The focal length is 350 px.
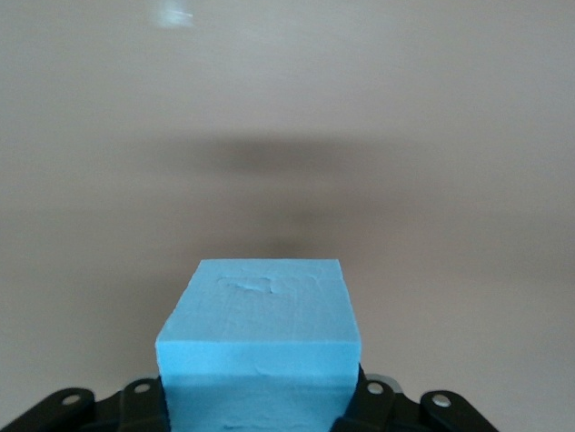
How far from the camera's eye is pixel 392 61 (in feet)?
0.930

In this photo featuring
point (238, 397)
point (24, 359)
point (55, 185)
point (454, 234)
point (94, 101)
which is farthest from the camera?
point (24, 359)

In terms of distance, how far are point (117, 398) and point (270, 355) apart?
0.052m

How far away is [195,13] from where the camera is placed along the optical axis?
26.8cm

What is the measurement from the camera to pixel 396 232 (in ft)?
1.115

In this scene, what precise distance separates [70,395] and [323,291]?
8.9cm

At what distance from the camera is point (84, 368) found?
39.3 cm

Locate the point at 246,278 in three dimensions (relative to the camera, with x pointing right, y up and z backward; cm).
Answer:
(-1.7, -2.6, -14.4)

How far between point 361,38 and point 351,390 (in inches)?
10.16

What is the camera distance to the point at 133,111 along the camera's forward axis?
293 millimetres

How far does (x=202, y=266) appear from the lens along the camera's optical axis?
0.154m

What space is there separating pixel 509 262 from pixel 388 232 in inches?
5.28

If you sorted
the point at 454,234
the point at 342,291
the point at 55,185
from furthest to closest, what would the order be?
the point at 454,234, the point at 55,185, the point at 342,291

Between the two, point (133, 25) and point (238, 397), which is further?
point (133, 25)

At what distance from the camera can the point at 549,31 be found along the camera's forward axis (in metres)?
0.278

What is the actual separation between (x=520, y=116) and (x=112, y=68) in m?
0.343

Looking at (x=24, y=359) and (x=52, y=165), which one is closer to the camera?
(x=52, y=165)

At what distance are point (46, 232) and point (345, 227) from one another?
283 millimetres

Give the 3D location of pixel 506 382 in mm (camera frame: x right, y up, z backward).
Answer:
(264, -201, -416)

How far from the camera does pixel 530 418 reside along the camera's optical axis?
44.0cm

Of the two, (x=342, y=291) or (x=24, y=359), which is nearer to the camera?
(x=342, y=291)

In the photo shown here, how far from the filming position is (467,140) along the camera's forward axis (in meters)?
0.308

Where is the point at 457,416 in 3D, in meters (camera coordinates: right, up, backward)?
(0.048, -0.056, -0.097)
